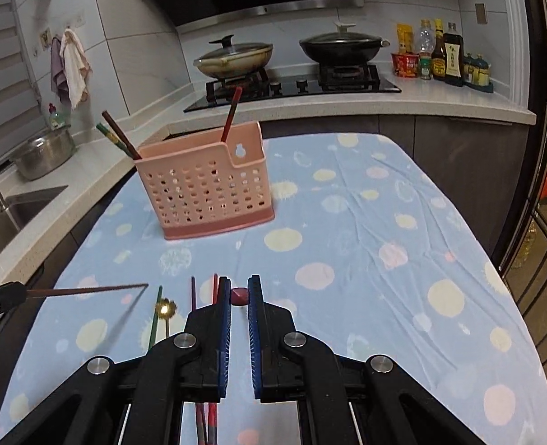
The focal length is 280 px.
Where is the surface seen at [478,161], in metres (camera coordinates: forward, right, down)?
(0.769, 0.728, -0.205)

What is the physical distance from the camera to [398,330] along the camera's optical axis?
26.4 cm

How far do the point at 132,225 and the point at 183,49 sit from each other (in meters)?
1.15

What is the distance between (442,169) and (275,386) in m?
0.97

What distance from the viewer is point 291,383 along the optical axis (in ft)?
0.22

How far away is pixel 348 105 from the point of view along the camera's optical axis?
29.16 inches

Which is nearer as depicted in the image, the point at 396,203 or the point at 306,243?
the point at 306,243

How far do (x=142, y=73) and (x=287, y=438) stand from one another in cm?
116.2

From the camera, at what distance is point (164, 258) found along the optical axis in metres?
0.40

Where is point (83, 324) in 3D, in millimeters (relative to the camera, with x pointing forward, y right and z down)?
(305, -259, 145)

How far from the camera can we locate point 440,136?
0.75 meters

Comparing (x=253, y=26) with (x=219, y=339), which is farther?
(x=253, y=26)

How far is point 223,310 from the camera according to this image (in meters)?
0.10

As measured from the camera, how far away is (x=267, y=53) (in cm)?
93.0

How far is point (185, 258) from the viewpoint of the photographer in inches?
15.49

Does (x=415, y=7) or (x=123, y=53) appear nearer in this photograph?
(x=123, y=53)

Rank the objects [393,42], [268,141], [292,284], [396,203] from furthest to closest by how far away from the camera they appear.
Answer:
[393,42] → [268,141] → [396,203] → [292,284]

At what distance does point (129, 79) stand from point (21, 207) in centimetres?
58.8

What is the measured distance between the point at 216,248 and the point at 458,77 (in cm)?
113.6

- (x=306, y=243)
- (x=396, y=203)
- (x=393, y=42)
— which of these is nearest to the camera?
(x=306, y=243)

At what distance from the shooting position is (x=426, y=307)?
279mm

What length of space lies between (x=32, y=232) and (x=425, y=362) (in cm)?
67.4

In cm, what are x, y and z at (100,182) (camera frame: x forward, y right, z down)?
(56.0, -40.1, -9.4)
